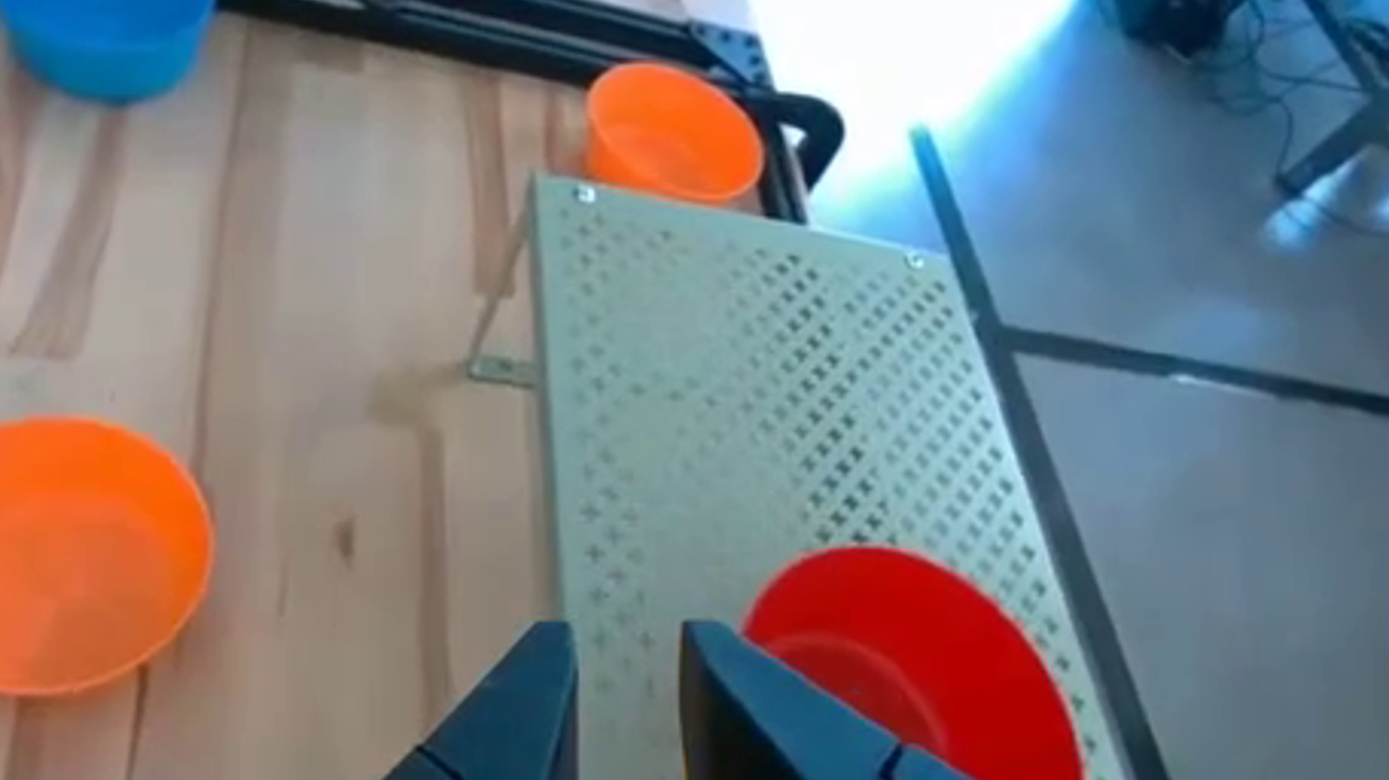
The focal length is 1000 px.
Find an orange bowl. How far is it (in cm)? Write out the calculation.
Position in the image: (44, 556)
Opposite edges: (42, 418), (42, 693)
Size in the image = 693 - 418 = 275 px
True size ~ 11.2 cm
Distance from the camera = focal length * true size / size in the image = 1000 * 11.2 / 275 = 40.7 cm
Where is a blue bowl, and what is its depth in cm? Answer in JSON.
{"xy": [89, 13], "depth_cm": 58.5}
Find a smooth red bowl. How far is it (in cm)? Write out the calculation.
Position in the image: (875, 620)
Opposite edges: (785, 570), (1077, 746)
Size in the image = sqrt((1077 - 785)**2 + (746 - 570)**2) = 341 px
True size ~ 11.0 cm
Distance from the camera = focal length * true size / size in the image = 1000 * 11.0 / 341 = 32.3 cm
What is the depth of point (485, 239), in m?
0.600
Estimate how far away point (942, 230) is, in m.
2.348
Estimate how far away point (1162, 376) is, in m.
2.306
